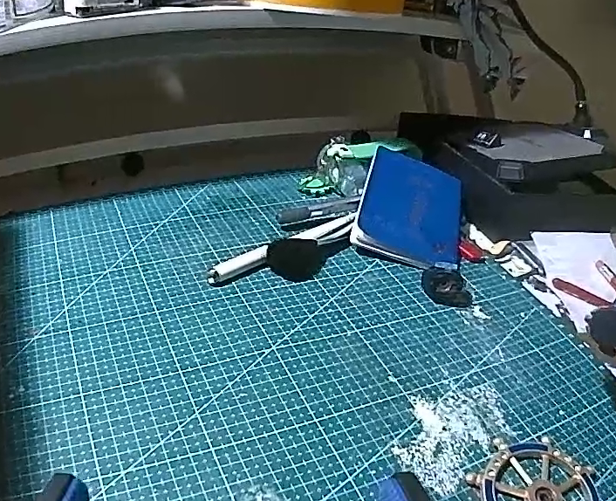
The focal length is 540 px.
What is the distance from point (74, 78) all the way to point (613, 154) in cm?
44.0

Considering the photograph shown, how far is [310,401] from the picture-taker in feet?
0.801

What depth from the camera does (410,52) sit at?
53.6 cm

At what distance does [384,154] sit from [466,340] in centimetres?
17.3

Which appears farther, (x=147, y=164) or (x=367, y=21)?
(x=147, y=164)

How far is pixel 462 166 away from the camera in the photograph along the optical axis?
0.425 m

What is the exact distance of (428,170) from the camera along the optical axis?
1.374ft

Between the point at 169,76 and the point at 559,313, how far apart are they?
0.360 meters

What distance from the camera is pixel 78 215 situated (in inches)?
14.67

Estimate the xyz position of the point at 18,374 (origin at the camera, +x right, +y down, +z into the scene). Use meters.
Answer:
(-0.143, 0.058, 0.235)

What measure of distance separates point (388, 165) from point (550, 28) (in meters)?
0.491

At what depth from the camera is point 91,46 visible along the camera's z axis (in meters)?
0.406

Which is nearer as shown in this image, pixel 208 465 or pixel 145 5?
pixel 208 465

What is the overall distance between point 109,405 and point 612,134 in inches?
38.09

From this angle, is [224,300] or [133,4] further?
[133,4]

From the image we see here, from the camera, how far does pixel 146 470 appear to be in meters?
0.200

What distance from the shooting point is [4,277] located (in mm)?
301

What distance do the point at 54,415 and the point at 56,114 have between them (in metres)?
0.284

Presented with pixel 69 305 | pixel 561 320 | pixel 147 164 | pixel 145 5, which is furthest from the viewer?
pixel 147 164

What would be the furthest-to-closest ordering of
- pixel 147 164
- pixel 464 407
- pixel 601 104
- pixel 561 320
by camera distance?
pixel 601 104 → pixel 147 164 → pixel 561 320 → pixel 464 407

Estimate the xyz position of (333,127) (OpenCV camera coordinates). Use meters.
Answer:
(0.027, -0.121, 0.521)

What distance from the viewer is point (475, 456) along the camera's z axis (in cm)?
22.6

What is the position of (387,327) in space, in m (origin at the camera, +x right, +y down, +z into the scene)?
(0.045, 0.042, 0.297)
